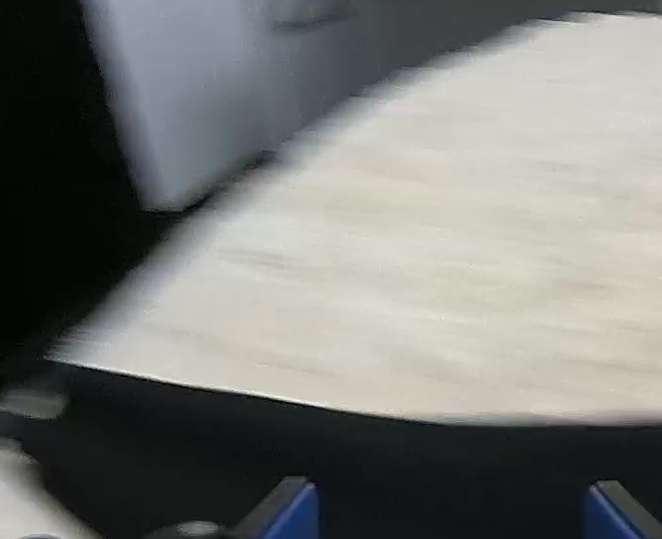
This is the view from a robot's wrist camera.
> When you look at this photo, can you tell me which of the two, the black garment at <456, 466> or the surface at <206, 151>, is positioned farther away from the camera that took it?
surface at <206, 151>
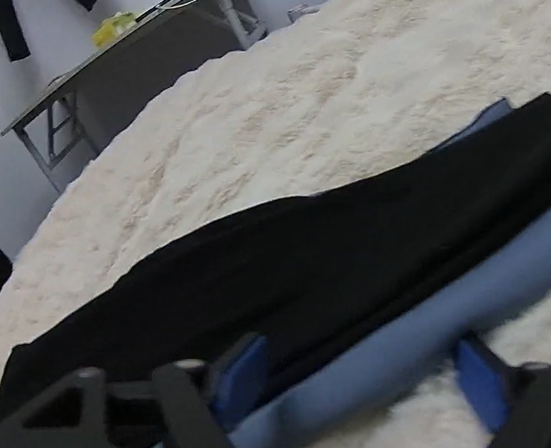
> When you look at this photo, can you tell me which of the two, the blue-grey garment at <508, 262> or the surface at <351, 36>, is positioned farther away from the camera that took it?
surface at <351, 36>
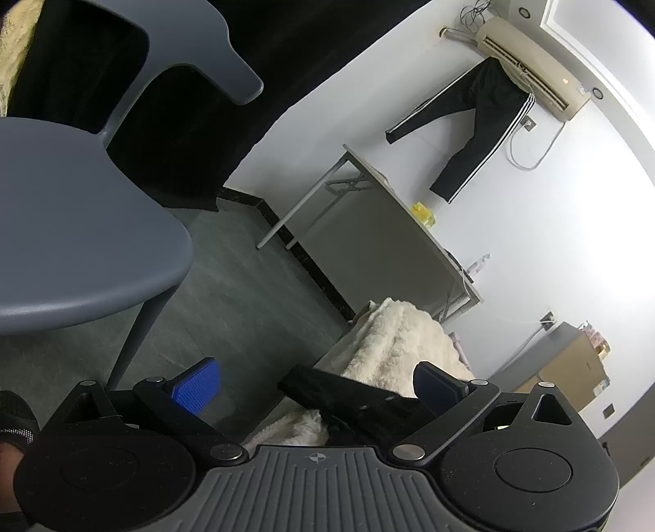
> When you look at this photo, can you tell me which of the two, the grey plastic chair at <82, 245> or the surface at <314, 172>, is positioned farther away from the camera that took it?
surface at <314, 172>
